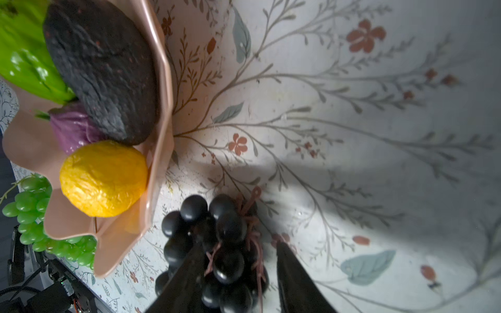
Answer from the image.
For it to be horizontally centred in the picture, the fruit bowl at <63, 224> would have to travel to the right.
From the jaws, the small yellow fruit at <103, 174> is off to the left as seen in the photo.
toward the small yellow fruit at <103, 174>, the camera-relative depth direction for the fruit bowl at <63, 224>: closer
In this shot, the vertical image direction of the dark wrinkled avocado with respect to the fruit bowl at <63, 224> is up.
best vertical move in the frame to get away from the small yellow fruit at <103, 174>: down
The sideways direction that takes the gripper away from the dark wrinkled avocado is right.
Pushing the dark wrinkled avocado to the fruit bowl at <63, 224> moves it, in depth from the camera, farther
